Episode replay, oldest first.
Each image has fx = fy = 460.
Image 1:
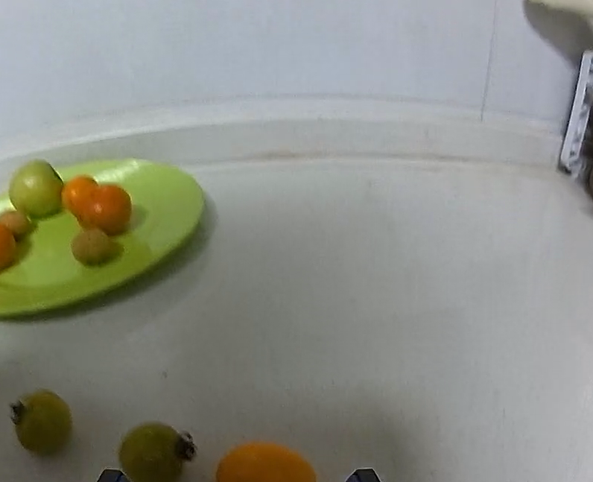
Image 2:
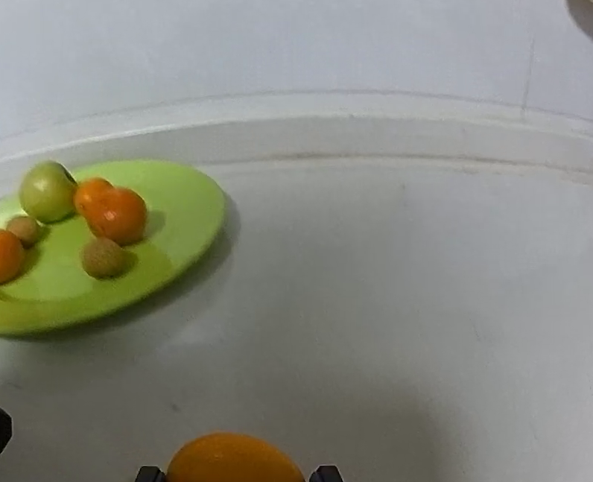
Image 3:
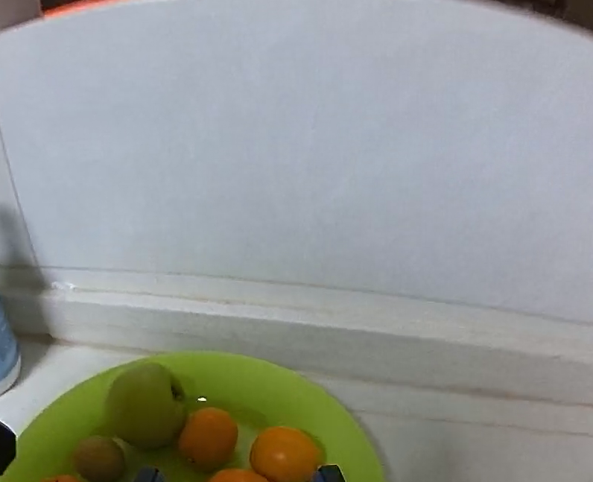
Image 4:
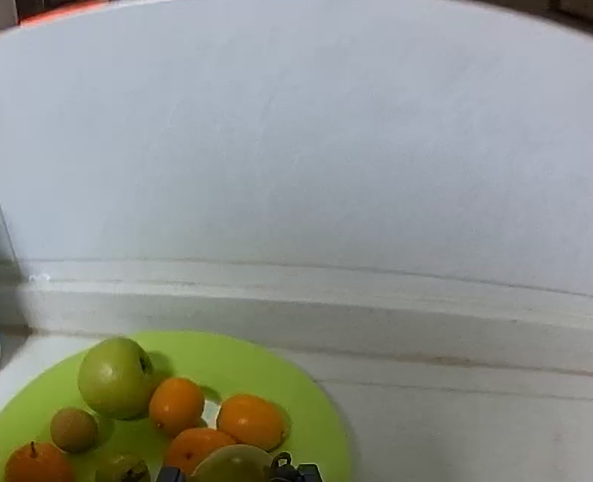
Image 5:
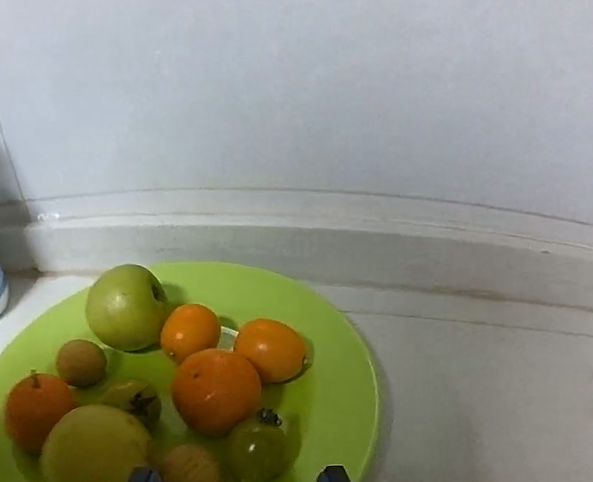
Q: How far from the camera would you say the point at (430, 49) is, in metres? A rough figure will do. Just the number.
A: 0.25
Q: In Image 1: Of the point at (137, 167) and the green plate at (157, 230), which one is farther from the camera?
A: point at (137, 167)
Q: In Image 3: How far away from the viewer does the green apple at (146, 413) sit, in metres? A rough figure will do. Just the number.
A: 0.23
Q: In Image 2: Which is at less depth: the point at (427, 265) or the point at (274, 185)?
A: point at (427, 265)
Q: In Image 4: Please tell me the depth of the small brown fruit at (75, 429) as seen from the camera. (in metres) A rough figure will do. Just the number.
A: 0.22
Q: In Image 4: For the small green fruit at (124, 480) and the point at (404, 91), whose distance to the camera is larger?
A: point at (404, 91)
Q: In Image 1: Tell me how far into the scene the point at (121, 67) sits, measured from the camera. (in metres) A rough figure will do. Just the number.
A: 0.40
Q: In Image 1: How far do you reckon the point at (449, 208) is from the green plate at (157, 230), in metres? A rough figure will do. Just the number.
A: 0.25
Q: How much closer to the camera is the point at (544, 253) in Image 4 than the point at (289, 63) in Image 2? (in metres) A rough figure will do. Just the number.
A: 0.11
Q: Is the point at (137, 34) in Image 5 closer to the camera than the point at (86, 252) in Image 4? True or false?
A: True.
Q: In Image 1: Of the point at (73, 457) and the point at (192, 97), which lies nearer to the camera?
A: point at (73, 457)
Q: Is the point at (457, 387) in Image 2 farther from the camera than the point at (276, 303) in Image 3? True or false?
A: False.
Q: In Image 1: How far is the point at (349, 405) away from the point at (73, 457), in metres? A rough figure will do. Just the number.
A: 0.13
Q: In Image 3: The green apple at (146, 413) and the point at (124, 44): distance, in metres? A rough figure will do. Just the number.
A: 0.21
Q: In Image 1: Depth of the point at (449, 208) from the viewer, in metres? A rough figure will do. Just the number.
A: 0.40
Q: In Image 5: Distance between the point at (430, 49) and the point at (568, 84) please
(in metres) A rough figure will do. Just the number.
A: 0.09
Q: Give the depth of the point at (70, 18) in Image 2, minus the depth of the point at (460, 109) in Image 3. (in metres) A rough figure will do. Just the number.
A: 0.11
